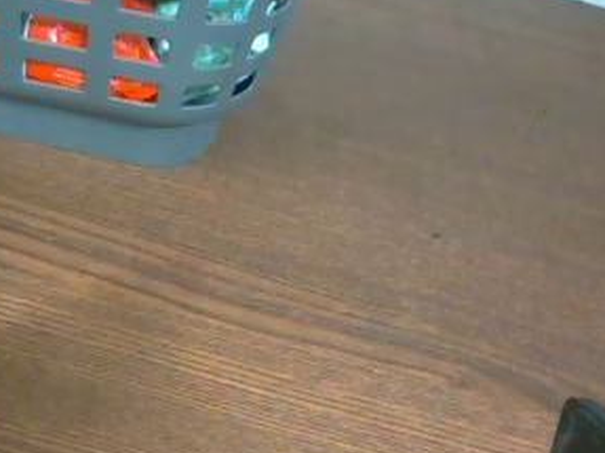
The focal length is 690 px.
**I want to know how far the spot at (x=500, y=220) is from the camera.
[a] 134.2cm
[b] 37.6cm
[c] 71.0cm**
b

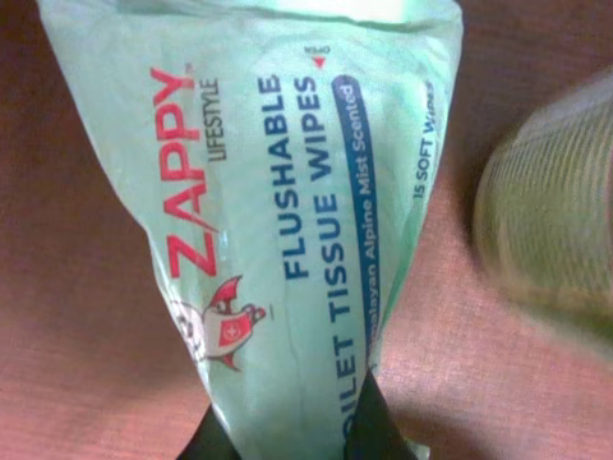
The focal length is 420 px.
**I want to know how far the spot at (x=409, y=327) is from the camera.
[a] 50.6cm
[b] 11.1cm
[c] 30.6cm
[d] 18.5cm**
b

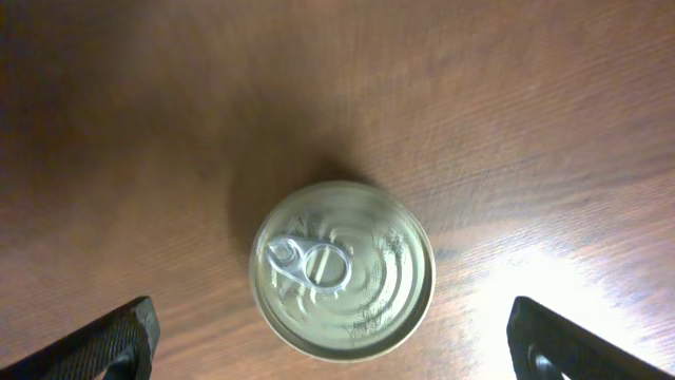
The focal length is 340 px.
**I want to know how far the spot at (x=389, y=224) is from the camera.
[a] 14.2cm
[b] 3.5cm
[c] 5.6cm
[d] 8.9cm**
a

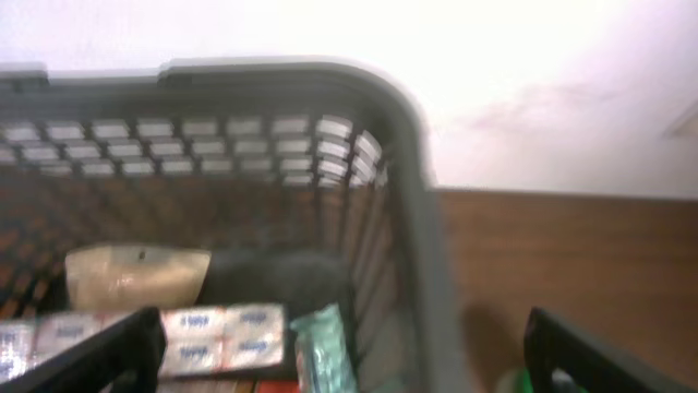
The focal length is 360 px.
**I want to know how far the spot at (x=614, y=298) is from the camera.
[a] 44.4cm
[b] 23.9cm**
a

